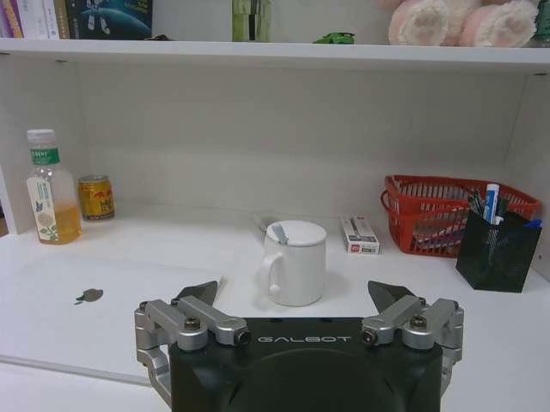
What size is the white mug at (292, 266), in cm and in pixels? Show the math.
Actual span ≈ 11.9 cm
Edges: (288, 304), (298, 221)
Span in the image = √((298 − 288)² + (304 − 221)²) = 84 px
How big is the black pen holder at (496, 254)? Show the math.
Actual span ≈ 12.7 cm
Edges: (488, 289), (507, 212)
Span in the image = √((507 − 488)² + (289 − 212)²) = 79 px
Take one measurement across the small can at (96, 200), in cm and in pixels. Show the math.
Actual span ≈ 9.3 cm
Edges: (93, 175), (99, 219)
Span in the image = √((99 − 93)² + (219 − 175)²) = 44 px
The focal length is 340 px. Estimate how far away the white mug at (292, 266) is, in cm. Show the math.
Depth = focal length × actual span ÷ span in the image = 340 × 11.9 ÷ 84 = 48.2 cm
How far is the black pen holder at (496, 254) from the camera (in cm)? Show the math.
Depth = focal length × actual span ÷ span in the image = 340 × 12.7 ÷ 79 = 54.7 cm
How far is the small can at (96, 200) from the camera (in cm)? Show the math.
Depth = focal length × actual span ÷ span in the image = 340 × 9.3 ÷ 44 = 71.9 cm
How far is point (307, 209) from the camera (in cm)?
80.7
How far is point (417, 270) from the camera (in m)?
0.58
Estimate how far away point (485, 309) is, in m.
0.48
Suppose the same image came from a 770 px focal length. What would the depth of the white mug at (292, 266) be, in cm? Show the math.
Depth = focal length × actual span ÷ span in the image = 770 × 11.9 ÷ 84 = 109.1 cm
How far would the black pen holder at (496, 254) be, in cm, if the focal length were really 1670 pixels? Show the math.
Depth = focal length × actual span ÷ span in the image = 1670 × 12.7 ÷ 79 = 268.5 cm
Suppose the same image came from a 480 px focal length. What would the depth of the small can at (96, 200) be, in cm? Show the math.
Depth = focal length × actual span ÷ span in the image = 480 × 9.3 ÷ 44 = 101.5 cm
